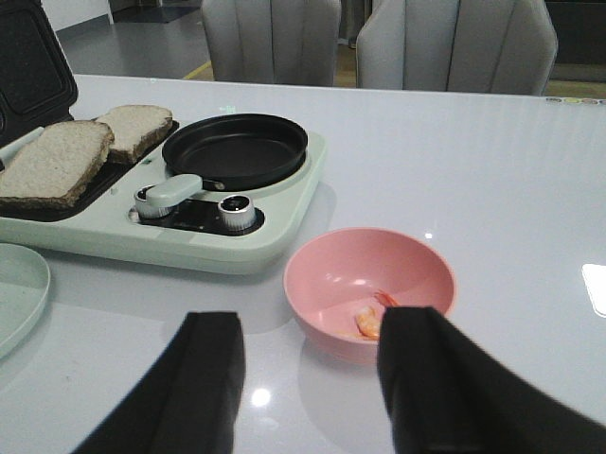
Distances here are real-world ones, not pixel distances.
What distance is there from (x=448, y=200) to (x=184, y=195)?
1.044 ft

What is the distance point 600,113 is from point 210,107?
651 mm

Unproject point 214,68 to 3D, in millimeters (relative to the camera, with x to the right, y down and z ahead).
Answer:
(-316, -541, 1717)

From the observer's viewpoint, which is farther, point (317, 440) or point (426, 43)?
point (426, 43)

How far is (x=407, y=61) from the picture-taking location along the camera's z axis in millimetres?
1269

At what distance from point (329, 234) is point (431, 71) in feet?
3.322

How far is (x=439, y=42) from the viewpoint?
124.7 centimetres

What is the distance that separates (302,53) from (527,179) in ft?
4.285

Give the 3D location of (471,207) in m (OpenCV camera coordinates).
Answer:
(0.199, -0.010, 0.547)

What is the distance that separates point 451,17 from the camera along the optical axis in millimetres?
1226

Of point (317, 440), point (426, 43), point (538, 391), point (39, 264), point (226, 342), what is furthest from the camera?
point (426, 43)

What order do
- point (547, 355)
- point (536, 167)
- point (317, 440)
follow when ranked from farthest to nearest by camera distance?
point (536, 167) → point (547, 355) → point (317, 440)

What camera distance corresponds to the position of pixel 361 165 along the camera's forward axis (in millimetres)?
642

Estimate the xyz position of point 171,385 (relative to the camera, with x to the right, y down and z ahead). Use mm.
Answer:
(-23, 31, 86)

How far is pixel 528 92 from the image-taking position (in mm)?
1125

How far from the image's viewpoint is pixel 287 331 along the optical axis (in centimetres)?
39.9

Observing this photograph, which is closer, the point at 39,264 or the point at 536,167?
the point at 39,264

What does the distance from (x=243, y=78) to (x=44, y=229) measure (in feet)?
4.729

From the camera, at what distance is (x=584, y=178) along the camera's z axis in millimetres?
592

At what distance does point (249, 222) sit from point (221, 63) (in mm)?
1416

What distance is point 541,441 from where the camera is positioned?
0.065m

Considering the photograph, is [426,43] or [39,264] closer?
[39,264]

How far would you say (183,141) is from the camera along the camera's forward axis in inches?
21.97
